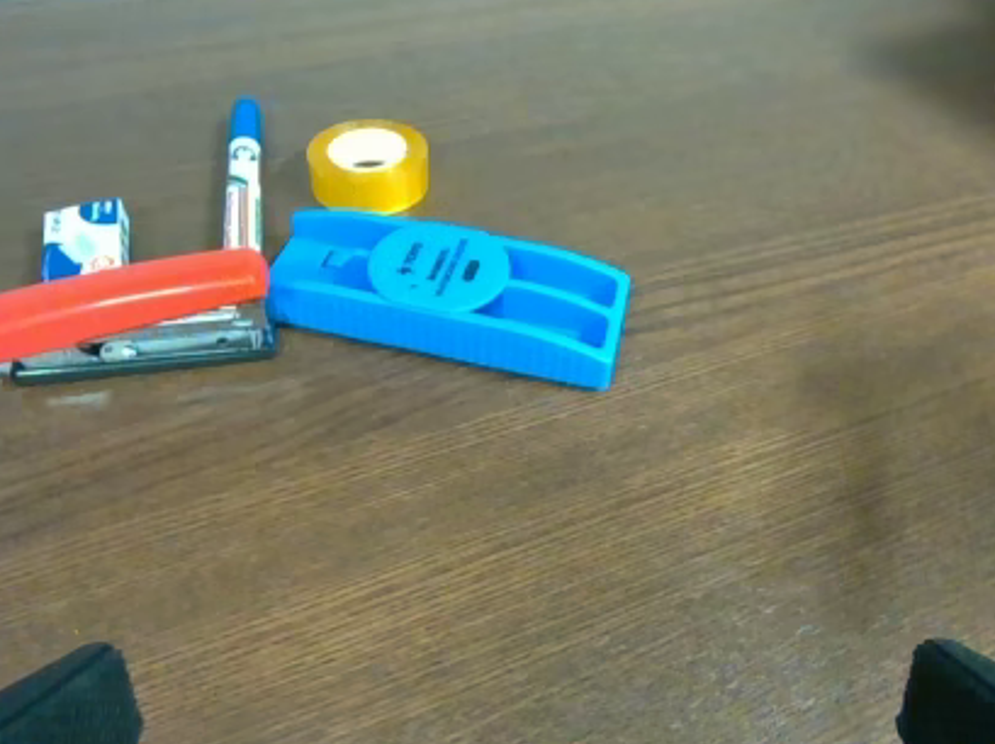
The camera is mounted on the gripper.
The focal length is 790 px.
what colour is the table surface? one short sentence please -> The table surface is brown.
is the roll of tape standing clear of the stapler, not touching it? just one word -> yes
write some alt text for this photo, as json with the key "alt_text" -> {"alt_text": "Stationery items grouped toward the upper left of a wooden table, with dark gripper tips at the bottom corners."}
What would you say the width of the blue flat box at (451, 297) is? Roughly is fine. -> 5 cm.
